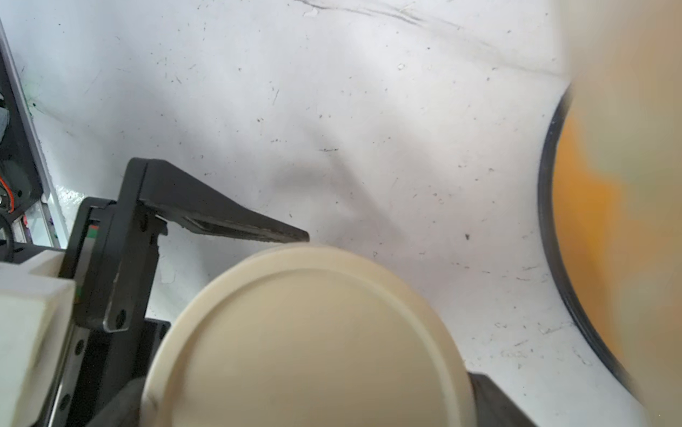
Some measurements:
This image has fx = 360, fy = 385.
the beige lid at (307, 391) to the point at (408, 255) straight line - 14.4 centimetres
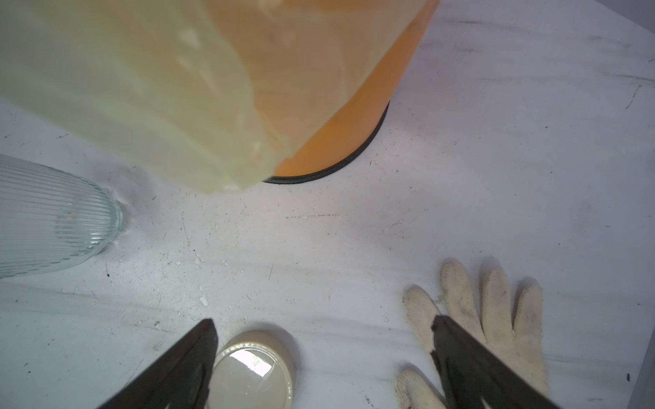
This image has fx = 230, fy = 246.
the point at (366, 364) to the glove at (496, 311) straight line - 13.4 centimetres
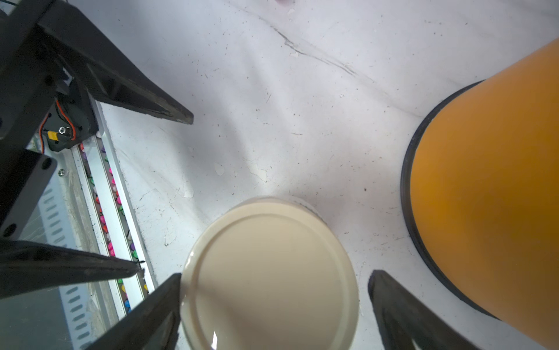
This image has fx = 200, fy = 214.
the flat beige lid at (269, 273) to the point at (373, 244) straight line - 16.9 centimetres
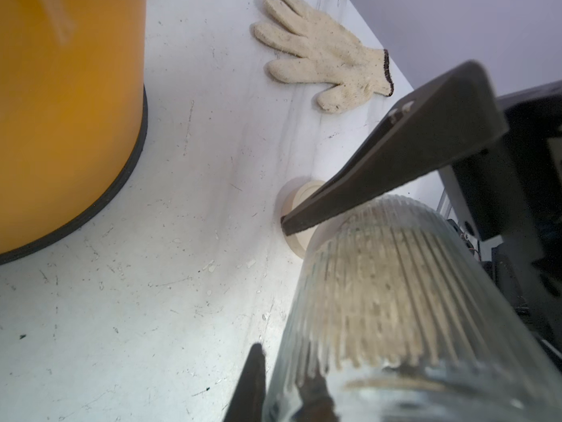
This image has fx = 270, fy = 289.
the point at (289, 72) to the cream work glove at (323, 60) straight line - 6.0 centimetres
